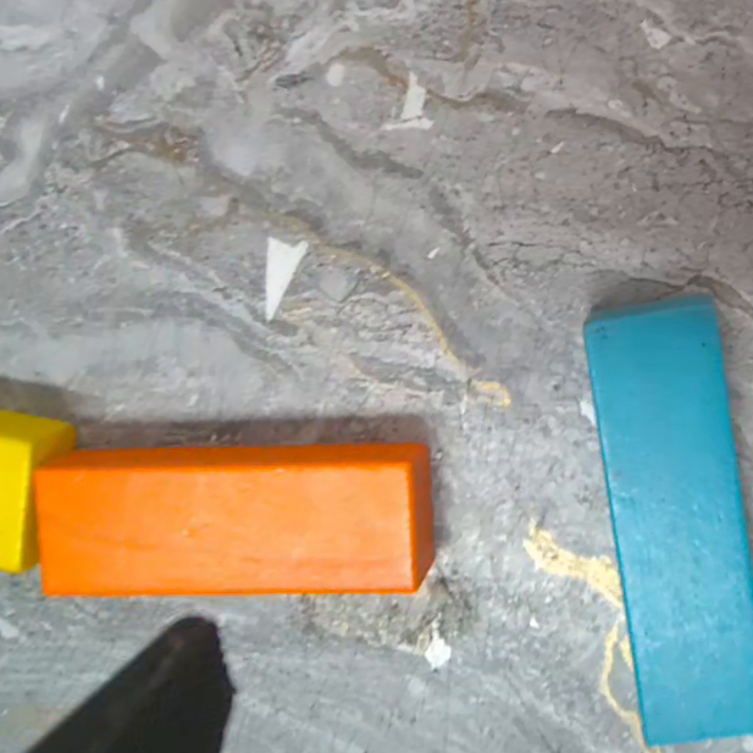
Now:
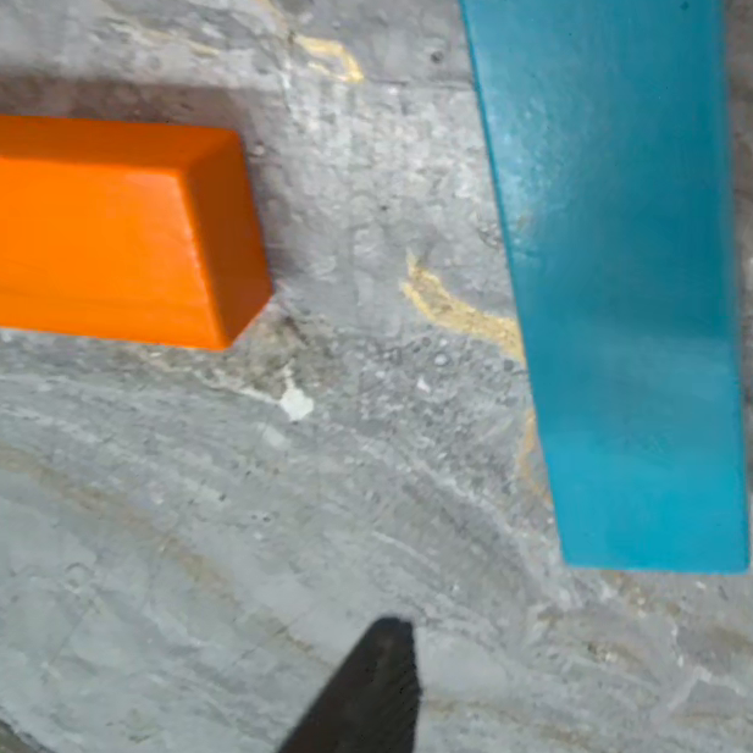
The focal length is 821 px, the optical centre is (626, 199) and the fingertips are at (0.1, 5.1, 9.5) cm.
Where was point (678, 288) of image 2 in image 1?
[716, 522]
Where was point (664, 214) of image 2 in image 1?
[702, 473]
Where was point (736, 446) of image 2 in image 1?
out of view
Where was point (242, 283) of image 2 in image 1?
[423, 548]
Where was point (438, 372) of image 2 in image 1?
[546, 610]
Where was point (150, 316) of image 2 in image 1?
[367, 572]
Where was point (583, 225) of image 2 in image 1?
[656, 477]
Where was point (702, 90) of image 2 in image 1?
[717, 395]
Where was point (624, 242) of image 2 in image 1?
[682, 493]
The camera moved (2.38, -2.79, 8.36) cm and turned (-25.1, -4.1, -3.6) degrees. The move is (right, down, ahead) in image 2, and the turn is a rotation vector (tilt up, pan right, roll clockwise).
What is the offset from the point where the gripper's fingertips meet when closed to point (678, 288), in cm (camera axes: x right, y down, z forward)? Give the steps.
In image 1: (716, 522)
Lens distortion: small, but non-square pixels can throw off triangulation
Estimated depth ~ 10.5 cm
Right of the camera = (x - centre x) * depth / focal length = (678 - 626) * 10.5 / 821 = 0.7 cm
Down from the camera = (y - centre y) * depth / focal length = (288 - 199) * 10.5 / 821 = 1.1 cm
From the fingertips = (right, down, depth) - fingertips = (0.7, 1.1, 10.5) - (0.1, 5.1, 9.5) = (0.6, -4.0, 1.0) cm
Between the fingers? no
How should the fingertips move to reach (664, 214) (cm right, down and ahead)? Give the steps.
In image 1: (702, 473)
Lens distortion: small, but non-square pixels can throw off triangulation
Estimated depth ~ 10.1 cm
Right of the camera = (x - centre x) * depth / focal length = (664 - 626) * 10.1 / 821 = 0.5 cm
Down from the camera = (y - centre y) * depth / focal length = (214 - 199) * 10.1 / 821 = 0.2 cm
From the fingertips = (right, down, depth) - fingertips = (0.5, 0.2, 10.1) - (0.1, 5.1, 9.5) = (0.4, -4.9, 0.6) cm
Between the fingers? no
